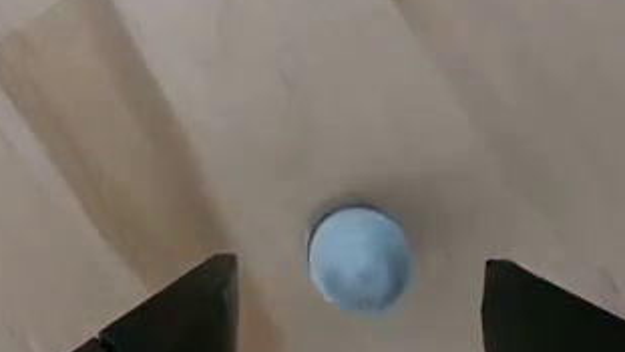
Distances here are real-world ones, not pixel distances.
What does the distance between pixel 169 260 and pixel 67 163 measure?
0.03 m

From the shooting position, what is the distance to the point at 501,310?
9.3 cm

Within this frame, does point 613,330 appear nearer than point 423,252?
Yes

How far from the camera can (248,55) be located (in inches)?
5.84

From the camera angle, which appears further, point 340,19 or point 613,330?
point 340,19

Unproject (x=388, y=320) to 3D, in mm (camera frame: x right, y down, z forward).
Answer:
(18, 33, 150)

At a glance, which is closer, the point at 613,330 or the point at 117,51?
the point at 613,330

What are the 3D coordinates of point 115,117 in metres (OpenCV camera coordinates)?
(-0.045, -0.013, 0.147)

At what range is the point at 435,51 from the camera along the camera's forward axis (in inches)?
5.90

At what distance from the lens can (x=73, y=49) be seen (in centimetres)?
14.7

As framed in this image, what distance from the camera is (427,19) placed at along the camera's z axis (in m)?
0.15

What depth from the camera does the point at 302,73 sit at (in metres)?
0.15

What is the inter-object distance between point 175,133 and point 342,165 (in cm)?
3.9

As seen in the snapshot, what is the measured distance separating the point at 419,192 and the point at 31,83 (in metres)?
0.09

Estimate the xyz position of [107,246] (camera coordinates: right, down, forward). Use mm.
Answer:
(-47, 16, 148)

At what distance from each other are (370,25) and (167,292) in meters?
0.09

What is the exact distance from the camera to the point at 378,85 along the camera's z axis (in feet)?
0.49

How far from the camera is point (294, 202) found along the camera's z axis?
0.489 feet

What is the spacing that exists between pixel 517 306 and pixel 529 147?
0.233 feet

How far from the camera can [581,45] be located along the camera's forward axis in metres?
0.15
